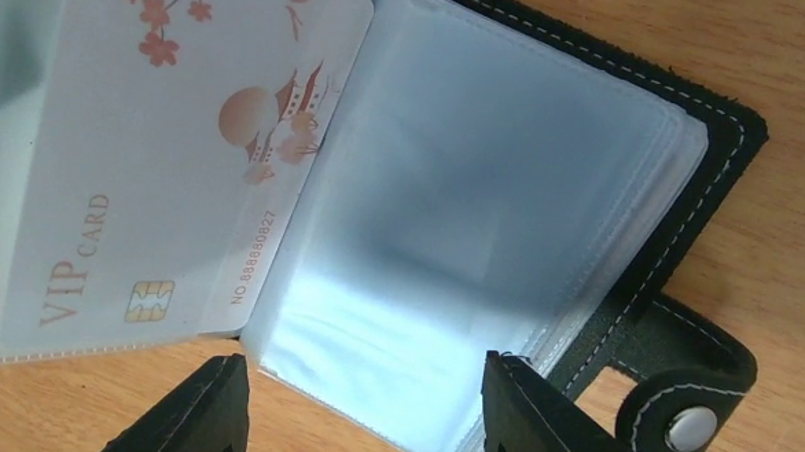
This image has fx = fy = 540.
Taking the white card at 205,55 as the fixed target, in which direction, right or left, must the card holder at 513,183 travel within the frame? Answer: left
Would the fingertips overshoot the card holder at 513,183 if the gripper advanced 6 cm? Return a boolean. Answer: true
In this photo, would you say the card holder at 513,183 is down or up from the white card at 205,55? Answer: down
